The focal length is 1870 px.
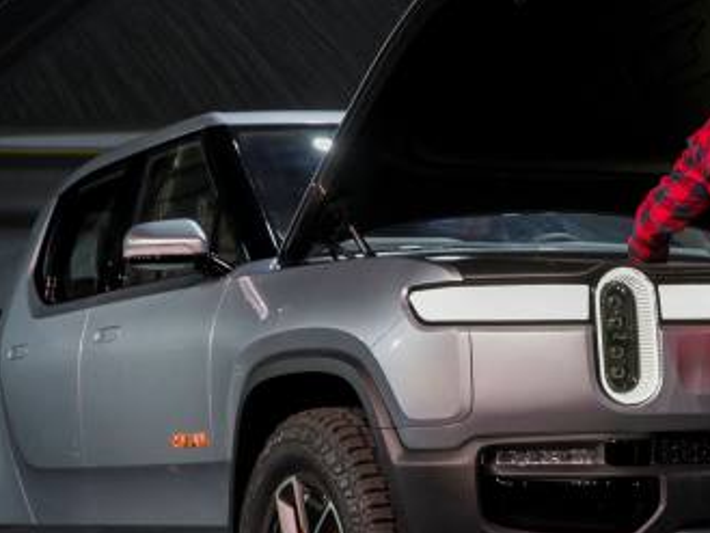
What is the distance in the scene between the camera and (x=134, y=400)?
5.11 m

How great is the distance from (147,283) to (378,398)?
1.39 m

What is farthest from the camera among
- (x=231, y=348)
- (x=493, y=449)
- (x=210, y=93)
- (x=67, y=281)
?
(x=210, y=93)

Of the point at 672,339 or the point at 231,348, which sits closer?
the point at 672,339

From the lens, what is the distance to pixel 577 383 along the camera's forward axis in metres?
3.80

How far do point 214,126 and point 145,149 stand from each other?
0.50 meters

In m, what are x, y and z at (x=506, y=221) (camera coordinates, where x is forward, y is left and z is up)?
(4.81, -0.39, 0.12)

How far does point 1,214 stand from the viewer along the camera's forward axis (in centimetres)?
908

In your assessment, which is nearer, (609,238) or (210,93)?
(609,238)

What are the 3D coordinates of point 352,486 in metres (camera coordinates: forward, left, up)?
(4.01, 0.00, -0.47)

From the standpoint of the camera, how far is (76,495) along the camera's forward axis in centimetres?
548

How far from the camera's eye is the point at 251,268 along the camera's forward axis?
15.3 ft

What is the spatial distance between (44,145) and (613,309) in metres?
5.41

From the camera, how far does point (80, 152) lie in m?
8.78

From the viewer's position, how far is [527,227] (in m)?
4.80

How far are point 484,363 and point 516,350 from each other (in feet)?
0.24

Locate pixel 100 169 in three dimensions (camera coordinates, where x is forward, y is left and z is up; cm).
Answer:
(586, 78, 30)

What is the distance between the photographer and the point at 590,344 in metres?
3.82

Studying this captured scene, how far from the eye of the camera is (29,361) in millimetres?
5808

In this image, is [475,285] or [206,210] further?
[206,210]

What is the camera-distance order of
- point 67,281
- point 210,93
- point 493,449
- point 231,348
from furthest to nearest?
point 210,93 → point 67,281 → point 231,348 → point 493,449

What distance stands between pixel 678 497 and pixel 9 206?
577 centimetres

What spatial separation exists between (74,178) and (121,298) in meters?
0.90
